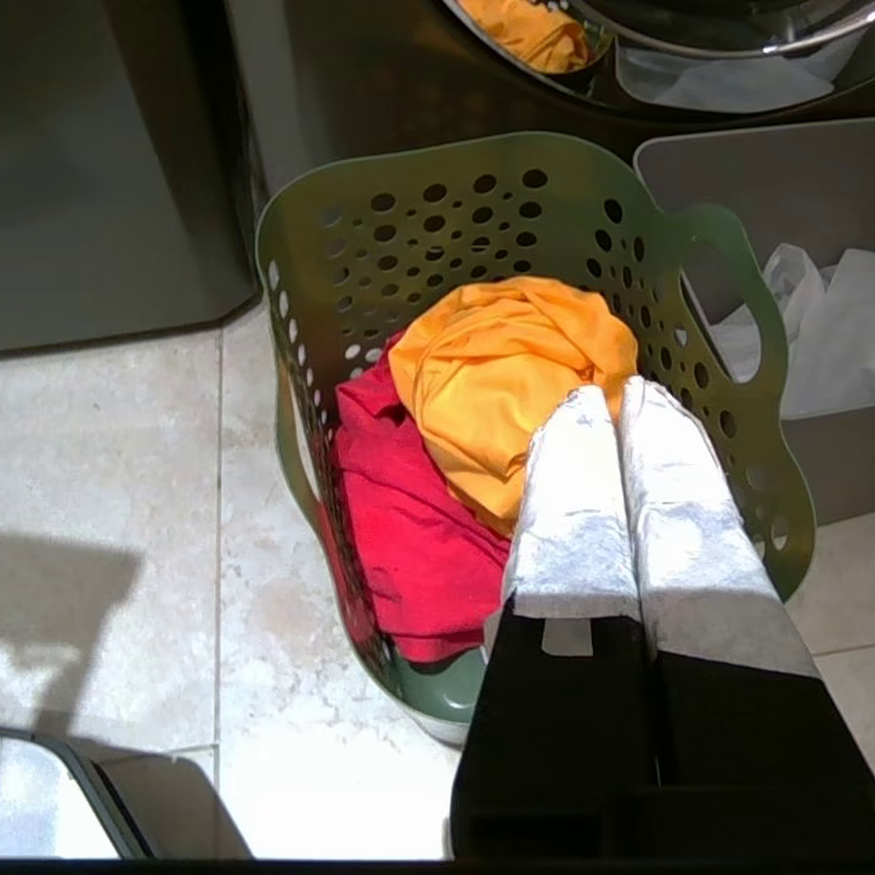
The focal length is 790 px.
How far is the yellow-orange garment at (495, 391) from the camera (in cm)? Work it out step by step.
Actual size ≈ 16.9 cm
Endpoints: (434, 459), (585, 292)
Size in pixels = √((585 - 434)² + (459 - 292)²) = 225 px
Distance = focal length · actual size / size in pixels = 790 · 16.9 / 225 = 59.3 cm
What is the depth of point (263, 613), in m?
0.684
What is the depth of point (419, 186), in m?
0.578
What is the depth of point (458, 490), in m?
0.593
